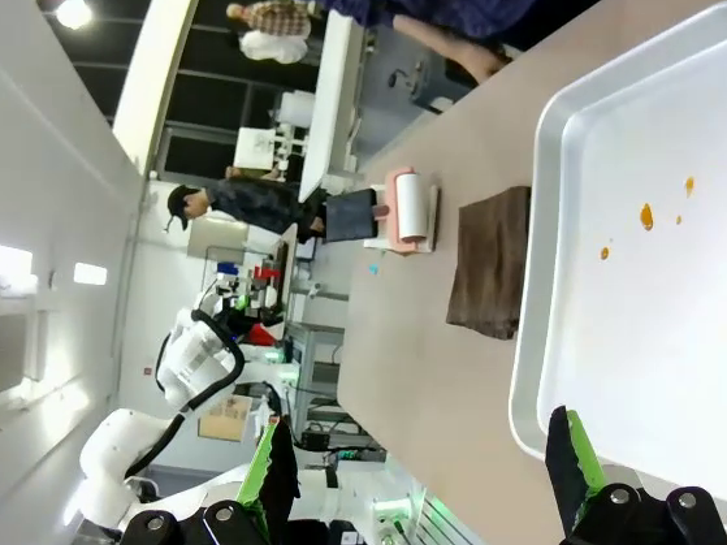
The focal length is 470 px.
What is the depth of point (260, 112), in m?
6.38
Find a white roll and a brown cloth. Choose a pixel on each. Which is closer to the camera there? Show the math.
White roll: pixel (412, 221), depth ≈ 70.0 cm
Brown cloth: pixel (484, 303), depth ≈ 53.9 cm
Comparison: 53.9 < 70.0
Closer: brown cloth
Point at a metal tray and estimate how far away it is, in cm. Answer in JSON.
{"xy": [635, 336], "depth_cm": 32.0}
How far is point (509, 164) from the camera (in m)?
0.54
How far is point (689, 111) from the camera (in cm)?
27.1
